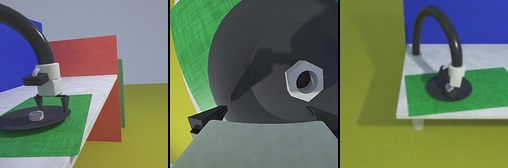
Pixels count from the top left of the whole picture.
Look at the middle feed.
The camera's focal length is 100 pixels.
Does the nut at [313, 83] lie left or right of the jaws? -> My answer: right.
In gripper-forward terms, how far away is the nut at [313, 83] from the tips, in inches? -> Something like 0.3 in.
